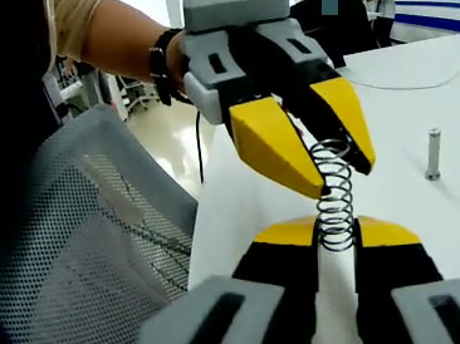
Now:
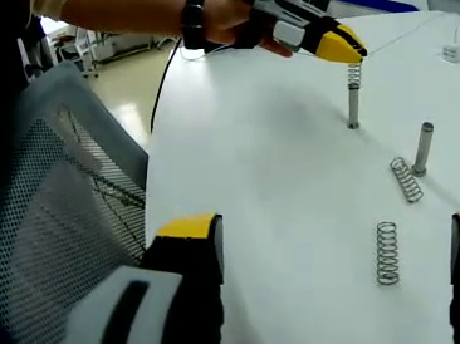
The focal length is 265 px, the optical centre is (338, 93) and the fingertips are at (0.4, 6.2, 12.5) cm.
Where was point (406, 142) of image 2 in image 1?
out of view
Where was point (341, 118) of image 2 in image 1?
[418, 167]
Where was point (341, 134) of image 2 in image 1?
[419, 187]
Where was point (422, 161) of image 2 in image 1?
out of view
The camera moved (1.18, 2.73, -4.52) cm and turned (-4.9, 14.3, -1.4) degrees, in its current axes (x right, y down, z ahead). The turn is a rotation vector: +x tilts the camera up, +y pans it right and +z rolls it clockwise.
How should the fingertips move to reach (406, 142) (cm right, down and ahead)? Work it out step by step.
Same point in image 1: out of view, so can't triangulate
Estimated depth ≈ 30.3 cm
Right of the camera ≈ 8.1 cm
Down from the camera ≈ 5.8 cm
Offset = (right, down, depth) − fingertips = (8.1, 5.8, 30.3) − (0.4, 6.2, 12.5) = (7.7, -0.4, 17.8) cm
Is that point where the fingertips would close? no
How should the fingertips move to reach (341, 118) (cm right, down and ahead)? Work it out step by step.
Same point in image 1: (418, 167)
Lens distortion: too large to triangulate
Estimated depth ≈ 35.2 cm
Right of the camera = (x − centre x) × depth / focal length = (341 − 338) × 35.2 / 265 = 0.4 cm
Down from the camera = (y − centre y) × depth / focal length = (118 − 93) × 35.2 / 265 = 3.3 cm
Offset = (right, down, depth) − fingertips = (0.4, 3.3, 35.2) − (0.4, 6.2, 12.5) = (0.0, -2.9, 22.7) cm
Is that point where the fingertips would close? no
